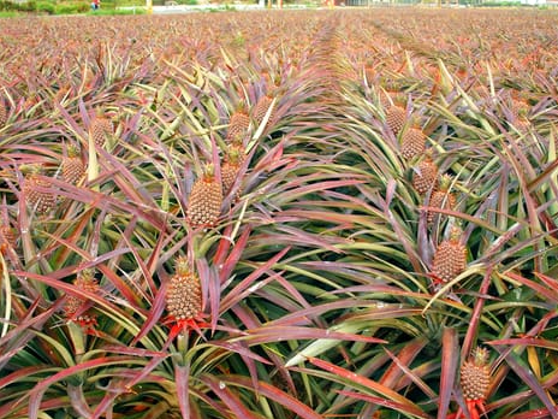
Of the purple-tinged leaf seen at (301, 335) and the surface at (46, 223), the shallower in depth is the purple-tinged leaf seen at (301, 335).
The z-distance from the camera to the pineapple fruit seen at (184, 293) is 1.8 m.
distance from the purple-tinged leaf seen at (301, 335) to the pineapple fruit seen at (184, 293) is roughly 0.3 m
Taking depth into account, the surface at (203, 192) and the surface at (223, 263) are 0.2 m apart.
The depth of the surface at (350, 358) is 2.1 m.
From where the picture was taken, the surface at (203, 192) is about 2.1 m away.
